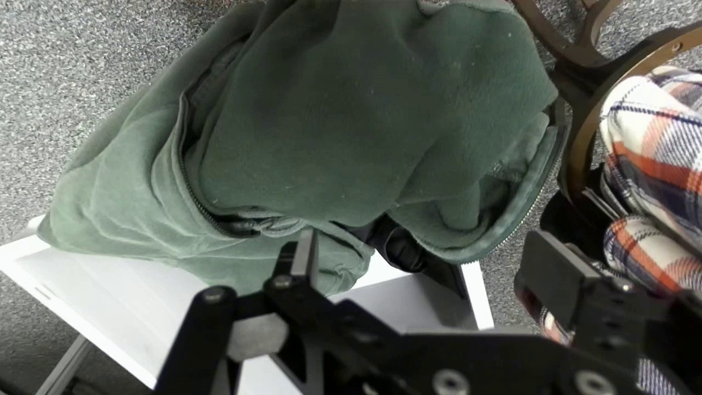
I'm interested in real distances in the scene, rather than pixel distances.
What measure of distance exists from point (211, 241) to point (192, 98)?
130 millimetres

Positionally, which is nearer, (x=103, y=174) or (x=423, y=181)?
(x=423, y=181)

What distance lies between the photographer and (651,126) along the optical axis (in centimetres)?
25.6

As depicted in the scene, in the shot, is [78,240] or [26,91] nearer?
[78,240]

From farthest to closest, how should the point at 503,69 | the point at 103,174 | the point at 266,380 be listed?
the point at 266,380 → the point at 103,174 → the point at 503,69

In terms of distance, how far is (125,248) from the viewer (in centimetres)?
33.3

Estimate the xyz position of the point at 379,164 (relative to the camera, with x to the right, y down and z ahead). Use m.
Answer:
(0.022, -0.020, 0.240)

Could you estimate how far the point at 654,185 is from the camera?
0.858ft

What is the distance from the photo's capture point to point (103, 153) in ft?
1.014

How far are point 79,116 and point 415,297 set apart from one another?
1024 mm

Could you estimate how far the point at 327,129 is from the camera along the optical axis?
244 mm

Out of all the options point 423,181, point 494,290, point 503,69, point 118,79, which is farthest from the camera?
point 494,290

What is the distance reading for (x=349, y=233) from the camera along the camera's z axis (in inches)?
22.81

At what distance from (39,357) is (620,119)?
2.284m

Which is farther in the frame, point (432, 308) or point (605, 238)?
point (432, 308)

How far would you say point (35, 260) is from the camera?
0.346 metres

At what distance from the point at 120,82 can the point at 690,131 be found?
1.133 metres

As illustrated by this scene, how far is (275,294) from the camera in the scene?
0.359 ft

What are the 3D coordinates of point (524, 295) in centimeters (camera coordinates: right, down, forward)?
(19.1, 10.5, 40.0)

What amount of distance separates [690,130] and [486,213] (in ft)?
0.436

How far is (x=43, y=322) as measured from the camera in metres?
1.564

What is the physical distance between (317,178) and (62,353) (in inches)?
80.26

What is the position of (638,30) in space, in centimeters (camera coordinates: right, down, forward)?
(68.8, -39.0, 88.4)
